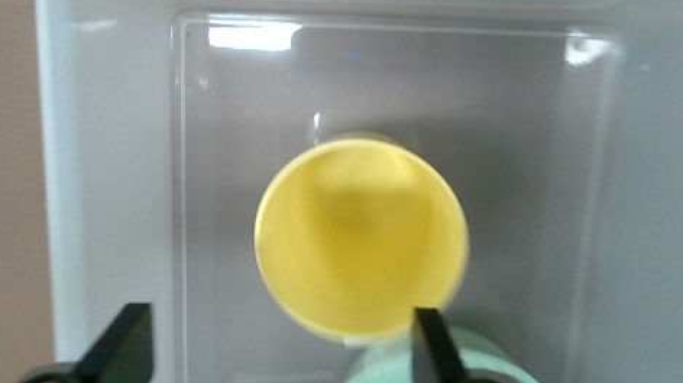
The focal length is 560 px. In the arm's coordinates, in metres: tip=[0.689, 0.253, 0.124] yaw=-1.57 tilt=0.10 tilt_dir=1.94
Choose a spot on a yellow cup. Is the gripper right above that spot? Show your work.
Yellow cup: pixel (361, 224)
Going straight down, the gripper lands at: (314, 248)
Offset right in the image ~ 0.021 m
Offset up in the image ~ 0.002 m
Image right, in the arm's axes = (cos(yaw), sin(yaw)) = (cos(-1.57), sin(-1.57)) = (0.001, -1.000)
Image up, in the arm's axes = (-sin(yaw), cos(yaw)) = (1.000, 0.001)
Move = offset right * image right + offset up * image up = 0.021 * (0.001, -1.000) + 0.002 * (1.000, 0.001) = (0.002, -0.021) m
New position = tip + move = (0.689, 0.253) + (0.002, -0.021) = (0.691, 0.232) m
Length of the move = sqrt(0.002**2 + (-0.021)**2) = 0.021 m
Lined up (within 0.02 m)? 0.021 >= 0.02, so no
